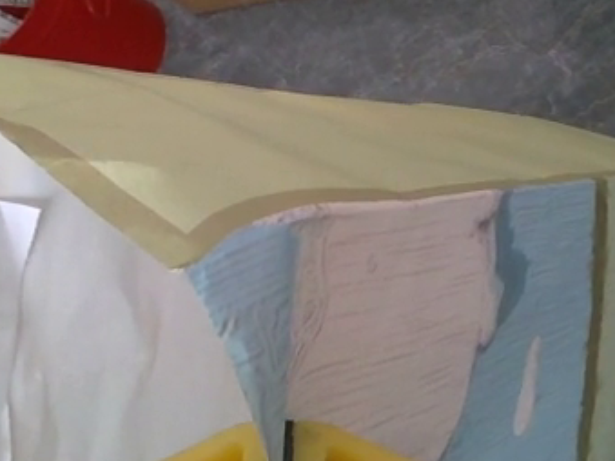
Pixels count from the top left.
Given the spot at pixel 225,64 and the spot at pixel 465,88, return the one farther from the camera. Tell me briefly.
Farther: the spot at pixel 225,64
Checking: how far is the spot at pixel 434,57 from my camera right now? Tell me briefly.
The camera is 41.3 cm from the spot at pixel 434,57.
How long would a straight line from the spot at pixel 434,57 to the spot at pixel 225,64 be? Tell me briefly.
Roughly 15.3 cm in a straight line.
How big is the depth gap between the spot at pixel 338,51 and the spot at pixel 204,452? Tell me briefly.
The spot at pixel 338,51 sits 36.4 cm further back.
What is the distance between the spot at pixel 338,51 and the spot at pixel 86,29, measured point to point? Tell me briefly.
They're about 16.8 cm apart.
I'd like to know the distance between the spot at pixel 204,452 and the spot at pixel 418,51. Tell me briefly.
I'd say 36.9 cm.
